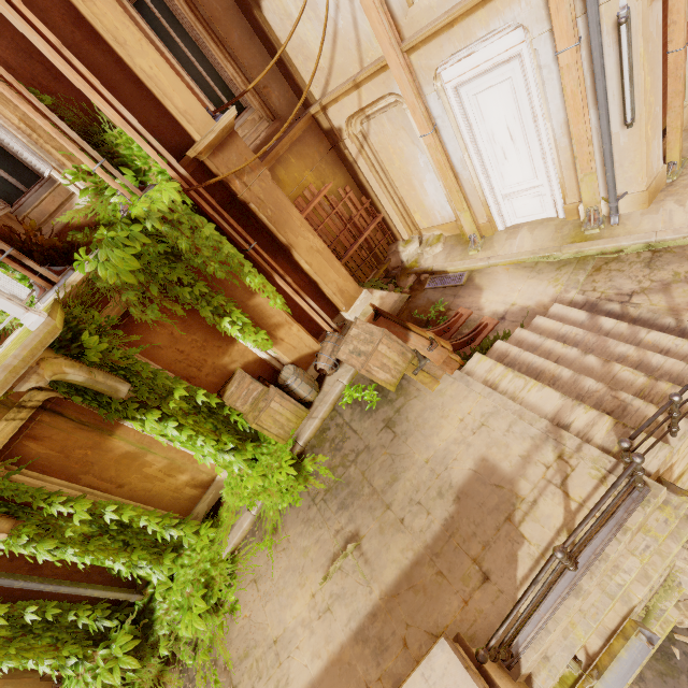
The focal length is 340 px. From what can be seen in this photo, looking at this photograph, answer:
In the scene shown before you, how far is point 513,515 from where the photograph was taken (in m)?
4.18

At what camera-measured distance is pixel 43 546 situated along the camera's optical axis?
5129 millimetres

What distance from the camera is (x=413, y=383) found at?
20.3 ft

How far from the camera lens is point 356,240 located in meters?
9.45

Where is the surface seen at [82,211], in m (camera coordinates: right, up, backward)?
(-3.69, 1.87, -4.85)

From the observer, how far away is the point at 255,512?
641 centimetres

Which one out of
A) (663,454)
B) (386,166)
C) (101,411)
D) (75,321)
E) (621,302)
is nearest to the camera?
(663,454)

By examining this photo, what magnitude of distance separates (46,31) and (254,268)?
3.62 m

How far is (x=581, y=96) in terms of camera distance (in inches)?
219

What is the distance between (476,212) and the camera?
27.6 feet

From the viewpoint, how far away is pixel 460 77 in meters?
6.29

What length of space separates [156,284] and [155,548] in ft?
15.4

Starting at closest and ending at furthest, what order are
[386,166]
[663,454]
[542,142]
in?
[663,454], [542,142], [386,166]

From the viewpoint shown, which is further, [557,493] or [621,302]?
[621,302]

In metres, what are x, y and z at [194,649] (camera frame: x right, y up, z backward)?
(-2.46, -5.02, -5.64)

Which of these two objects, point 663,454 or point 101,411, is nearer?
point 663,454

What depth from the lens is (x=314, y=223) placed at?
867 cm

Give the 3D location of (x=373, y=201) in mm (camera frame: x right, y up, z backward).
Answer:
(796, 3833, -9258)

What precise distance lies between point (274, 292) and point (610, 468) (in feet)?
17.8

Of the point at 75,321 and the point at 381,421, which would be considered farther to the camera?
the point at 381,421

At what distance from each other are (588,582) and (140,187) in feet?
24.3

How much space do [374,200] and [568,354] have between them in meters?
6.14

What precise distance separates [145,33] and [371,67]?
381 centimetres
